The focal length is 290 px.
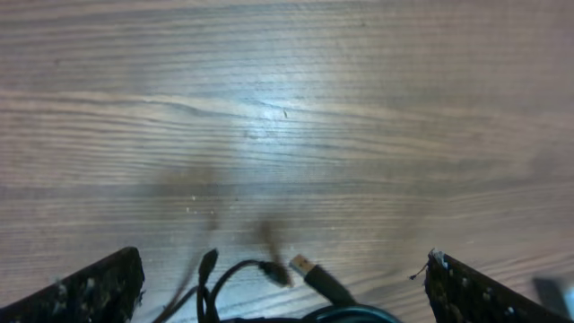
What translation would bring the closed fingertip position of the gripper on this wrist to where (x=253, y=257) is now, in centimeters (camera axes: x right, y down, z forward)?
(-3.0, 5.1, 16.4)

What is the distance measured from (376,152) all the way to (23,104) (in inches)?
11.52

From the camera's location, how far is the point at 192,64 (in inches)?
9.49

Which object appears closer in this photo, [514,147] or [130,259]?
[130,259]

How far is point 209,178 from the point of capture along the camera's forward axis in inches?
9.78

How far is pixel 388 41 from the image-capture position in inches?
10.97

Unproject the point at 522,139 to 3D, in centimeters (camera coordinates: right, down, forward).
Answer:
(26.0, -2.5, 31.9)

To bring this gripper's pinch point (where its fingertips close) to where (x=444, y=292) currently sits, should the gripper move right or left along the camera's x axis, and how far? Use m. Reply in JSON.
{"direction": "right", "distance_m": 0.047}

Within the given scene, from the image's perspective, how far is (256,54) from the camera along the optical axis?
252 millimetres

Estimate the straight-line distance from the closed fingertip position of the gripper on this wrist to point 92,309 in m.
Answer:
0.053

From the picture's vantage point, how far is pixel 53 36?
21.9 centimetres

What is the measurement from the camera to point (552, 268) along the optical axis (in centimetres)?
33.7

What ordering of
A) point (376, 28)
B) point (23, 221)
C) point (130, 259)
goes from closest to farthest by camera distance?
point (130, 259) → point (23, 221) → point (376, 28)

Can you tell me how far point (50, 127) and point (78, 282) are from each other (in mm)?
210

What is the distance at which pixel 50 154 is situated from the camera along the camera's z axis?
222 mm

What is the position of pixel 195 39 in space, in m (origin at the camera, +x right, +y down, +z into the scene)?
(-0.077, -0.102, 0.241)

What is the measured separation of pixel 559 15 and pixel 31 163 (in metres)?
0.533

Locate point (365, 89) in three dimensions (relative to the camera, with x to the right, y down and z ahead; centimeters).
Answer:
(7.3, -6.9, 27.6)

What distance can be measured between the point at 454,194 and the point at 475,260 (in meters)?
0.080

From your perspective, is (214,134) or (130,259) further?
(214,134)

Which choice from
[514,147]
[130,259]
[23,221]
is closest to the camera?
[130,259]

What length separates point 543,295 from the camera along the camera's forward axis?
33.6 cm

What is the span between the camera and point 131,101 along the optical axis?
0.763 feet

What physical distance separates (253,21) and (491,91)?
258 millimetres

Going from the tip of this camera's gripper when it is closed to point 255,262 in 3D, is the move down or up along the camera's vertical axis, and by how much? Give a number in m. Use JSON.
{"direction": "down", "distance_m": 0.056}

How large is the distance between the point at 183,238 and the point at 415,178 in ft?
0.744

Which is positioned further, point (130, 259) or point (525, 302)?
point (130, 259)
